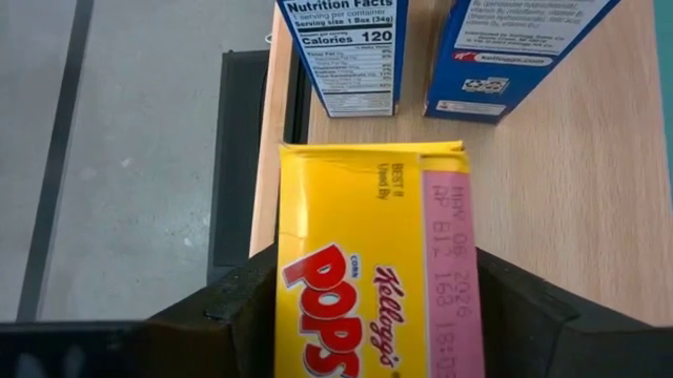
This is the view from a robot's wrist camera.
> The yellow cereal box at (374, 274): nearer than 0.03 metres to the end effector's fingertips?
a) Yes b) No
b) No
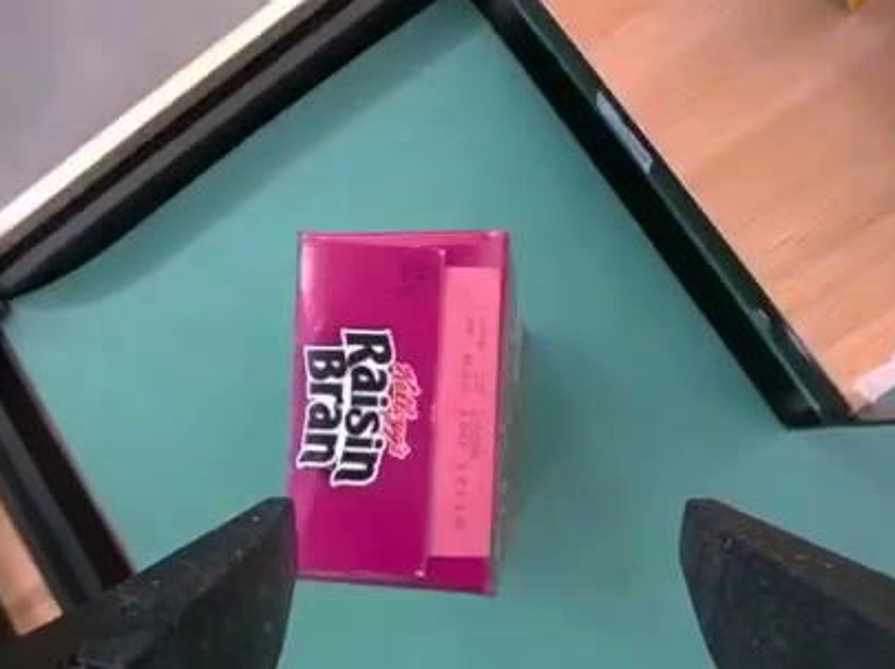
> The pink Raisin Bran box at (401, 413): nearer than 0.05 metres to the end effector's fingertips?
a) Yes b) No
a) Yes
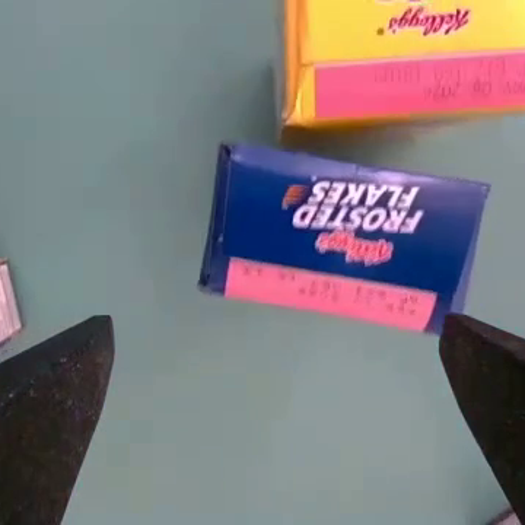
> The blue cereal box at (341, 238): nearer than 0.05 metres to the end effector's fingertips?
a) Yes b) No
a) Yes
